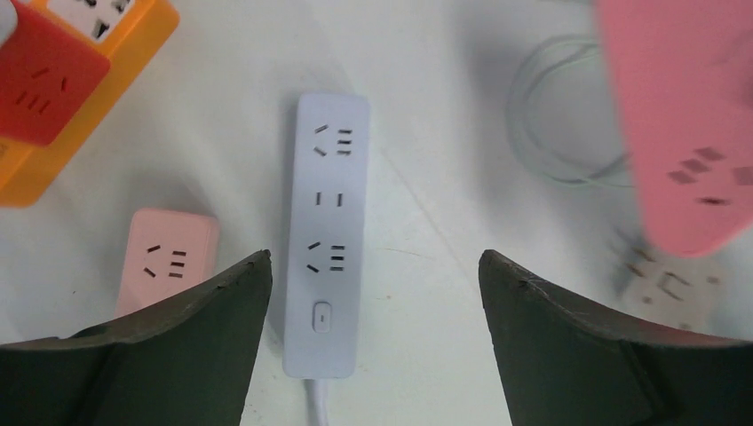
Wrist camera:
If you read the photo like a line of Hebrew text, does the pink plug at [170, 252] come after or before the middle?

after

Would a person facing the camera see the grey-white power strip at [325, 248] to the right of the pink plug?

no

